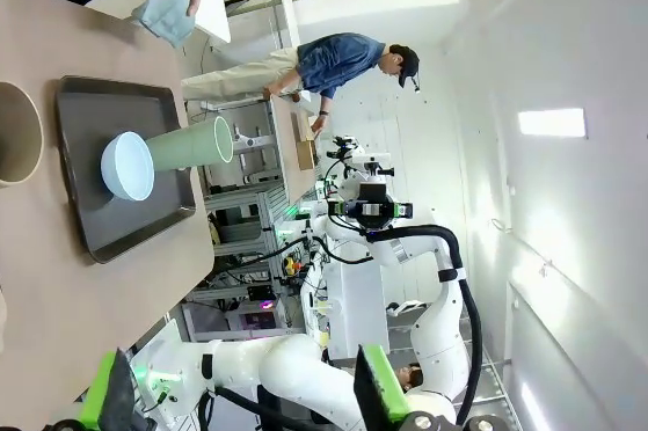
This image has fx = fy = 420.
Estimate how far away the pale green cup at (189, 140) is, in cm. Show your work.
Real size ≈ 7.3 cm
Endpoints: (185, 127), (197, 165)
Apparent size = √((197 − 185)² + (165 − 127)²) = 40 px
Depth = focal length × real size / apparent size = 420 × 7.3 / 40 = 76.7 cm
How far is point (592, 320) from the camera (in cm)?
212.2
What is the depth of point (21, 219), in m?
0.472
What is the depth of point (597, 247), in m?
2.076
